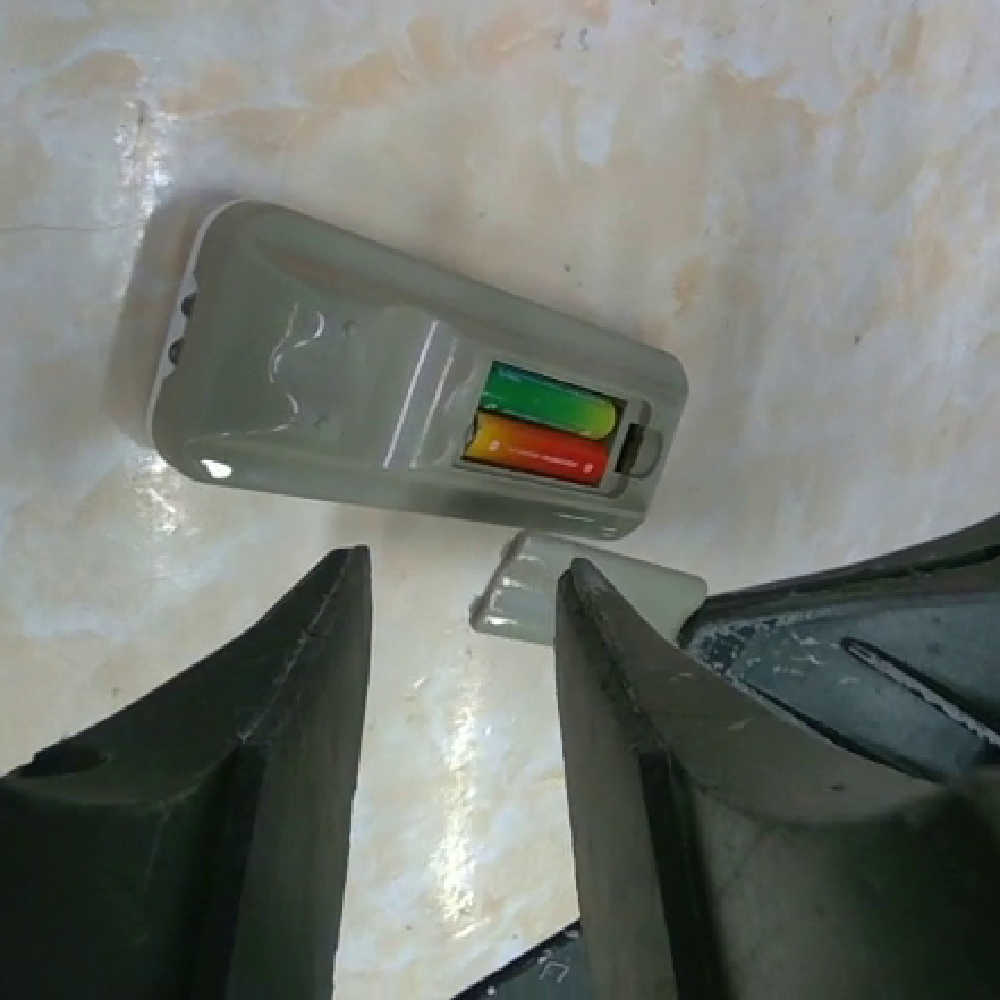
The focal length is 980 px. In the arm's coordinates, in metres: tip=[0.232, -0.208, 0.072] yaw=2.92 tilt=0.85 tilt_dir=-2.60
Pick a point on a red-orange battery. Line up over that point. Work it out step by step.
Red-orange battery: at (515, 445)
Going straight down, the gripper lands at: (306, 502)
Offset right in the image ~ 0.049 m
Offset up in the image ~ 0.002 m
Image right, in the arm's axes = (cos(yaw), sin(yaw)) = (cos(2.92), sin(2.92)) = (-0.976, 0.220)
Image up, in the arm's axes = (-sin(yaw), cos(yaw)) = (-0.220, -0.976)
Move = offset right * image right + offset up * image up = 0.049 * (-0.976, 0.220) + 0.002 * (-0.220, -0.976) = (-0.048, 0.009) m
Target = tip + move = (0.232, -0.208) + (-0.048, 0.009) = (0.184, -0.199) m
Length of the move = sqrt((-0.048)**2 + 0.009**2) = 0.049 m
Lined up already (within 0.02 m)? 0.049 >= 0.02, so no
